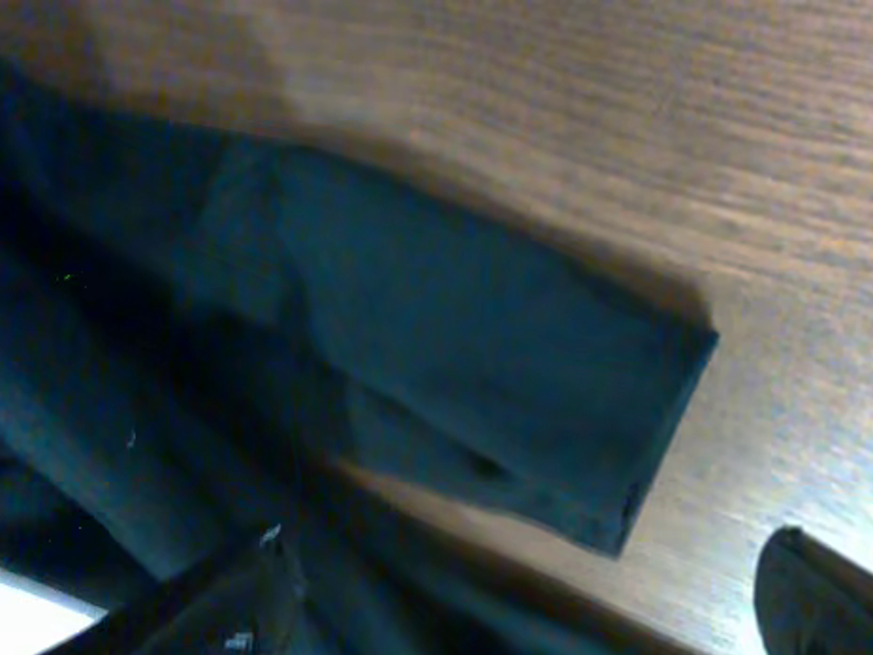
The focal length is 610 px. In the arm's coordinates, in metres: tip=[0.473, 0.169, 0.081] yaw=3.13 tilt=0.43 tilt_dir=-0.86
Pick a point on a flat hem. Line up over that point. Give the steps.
Flat hem: at (651, 433)
Going straight down, the gripper lands at: (603, 440)
Gap right in the image ≈ 0.013 m
Gap up in the image ≈ 0.002 m
Image right, in the arm's axes = (cos(yaw), sin(yaw)) = (cos(3.13), sin(3.13)) = (-1.000, 0.012)
Image up, in the arm's axes = (-sin(yaw), cos(yaw)) = (-0.012, -1.000)
Move = gap right × image right + gap up × image up = 0.013 × (-1.000, 0.012) + 0.002 × (-0.012, -1.000) = (-0.013, -0.002) m
Goal = tip + move = (0.473, 0.169) + (-0.013, -0.002) = (0.460, 0.167) m
Distance to move = √((-0.013)² + (-0.002)²) = 0.013 m
Lined up before the move (within 0.02 m)? 0.013 < 0.02, so yes
